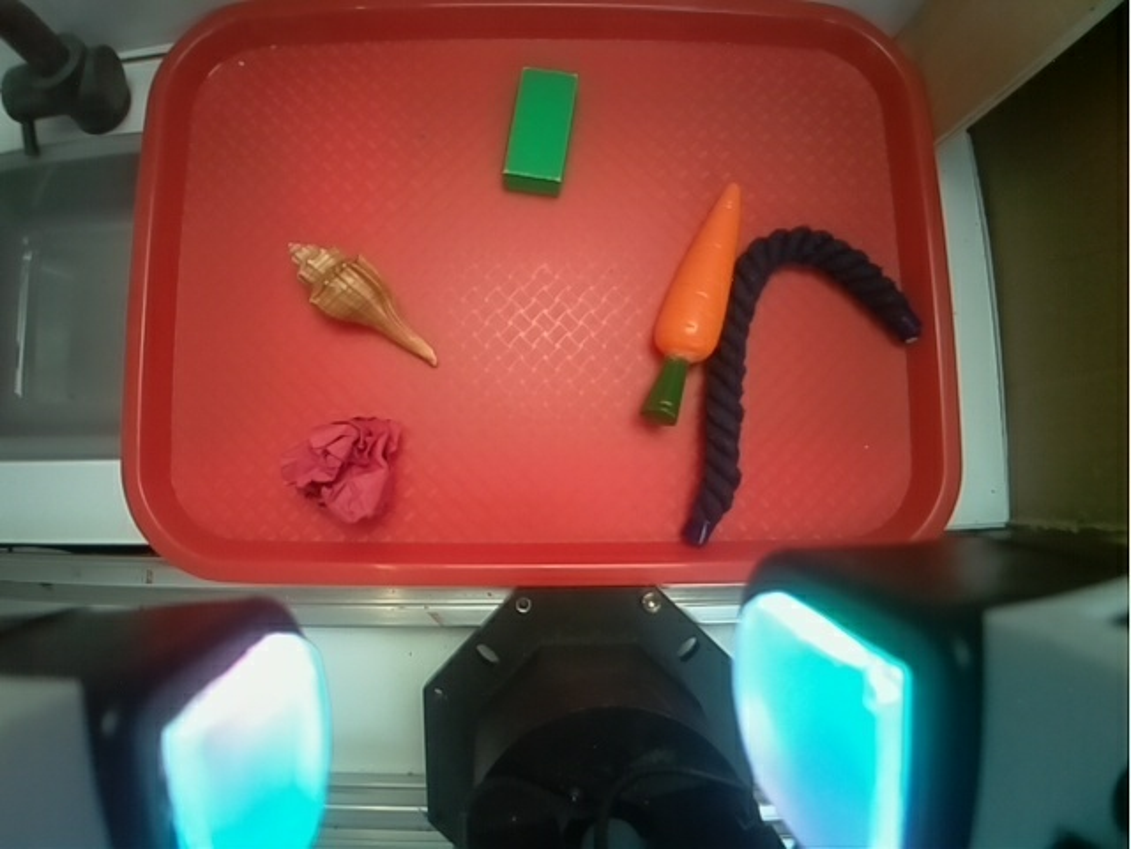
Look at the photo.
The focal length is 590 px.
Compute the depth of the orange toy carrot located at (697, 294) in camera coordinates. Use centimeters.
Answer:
About 27 centimeters.
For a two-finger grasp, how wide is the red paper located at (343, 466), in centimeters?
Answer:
Somewhere near 4 centimeters.
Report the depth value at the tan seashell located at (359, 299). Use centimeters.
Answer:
Maybe 26 centimeters.
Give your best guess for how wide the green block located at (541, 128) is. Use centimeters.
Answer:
roughly 3 centimeters
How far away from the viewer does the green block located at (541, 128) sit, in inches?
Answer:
The green block located at (541, 128) sits about 11 inches away.
